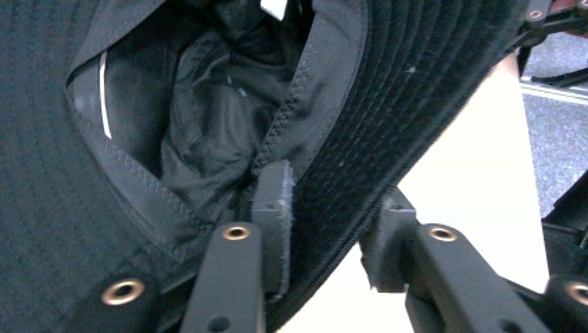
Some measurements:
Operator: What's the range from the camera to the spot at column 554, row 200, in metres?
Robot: About 0.922 m.
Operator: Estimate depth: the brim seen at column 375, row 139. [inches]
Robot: About 3.5 in.
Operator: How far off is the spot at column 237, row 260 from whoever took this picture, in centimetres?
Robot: About 6.1 cm.
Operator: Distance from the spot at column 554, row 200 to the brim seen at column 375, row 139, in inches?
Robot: About 45.3 in.
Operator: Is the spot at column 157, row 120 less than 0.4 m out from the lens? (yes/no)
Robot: Yes.
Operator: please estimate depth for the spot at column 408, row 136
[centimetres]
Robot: About 7.9 cm.
